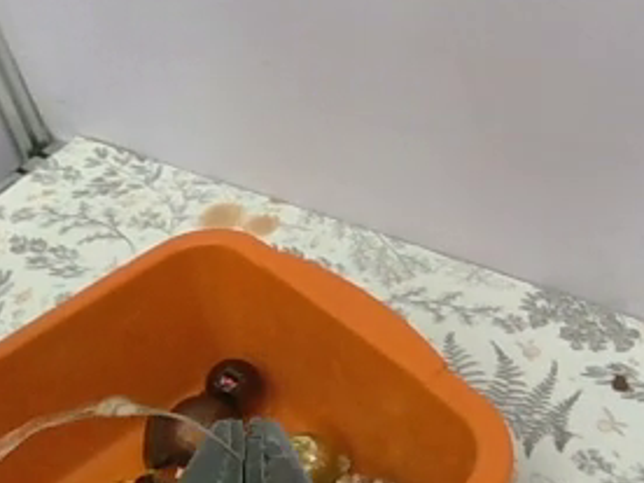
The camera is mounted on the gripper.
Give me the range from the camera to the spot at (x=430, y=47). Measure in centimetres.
57.9 centimetres.
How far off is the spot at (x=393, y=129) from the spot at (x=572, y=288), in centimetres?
16.3 centimetres.
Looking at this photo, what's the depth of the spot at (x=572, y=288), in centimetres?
63.2 centimetres.
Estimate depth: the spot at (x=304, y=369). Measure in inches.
21.7 inches.
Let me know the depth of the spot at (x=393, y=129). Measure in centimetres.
64.4 centimetres.
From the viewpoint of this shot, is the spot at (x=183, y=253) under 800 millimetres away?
Yes.
